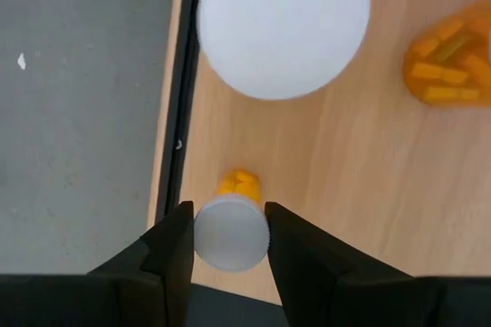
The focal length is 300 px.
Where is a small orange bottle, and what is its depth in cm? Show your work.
Position in the image: (448, 73)
Edges: (448, 17), (448, 104)
Size in pixels = 104 − 17 = 87 px
Actual size ≈ 3.6 cm
Distance from the camera = focal length × actual size / size in pixels = 300 × 3.6 / 87 = 12.4 cm
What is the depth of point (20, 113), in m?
0.75
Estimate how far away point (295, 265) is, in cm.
8.0
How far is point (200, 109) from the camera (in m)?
0.15
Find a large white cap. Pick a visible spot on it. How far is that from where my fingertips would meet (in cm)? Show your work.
Where the fingertips would meet: at (232, 218), depth ≈ 11.0 cm
Large white cap: at (280, 44), depth ≈ 7.6 cm
Forward = object depth − fingertip depth = 7.6 − 11.0 = -3.4 cm
Right of the fingertips ≈ 0.9 cm
Down from the fingertips ≈ -5.1 cm
Total distance = √(forward² + right² + down²) = √((-3.4)² + 0.9² + (-5.1)²) = 6.2 cm
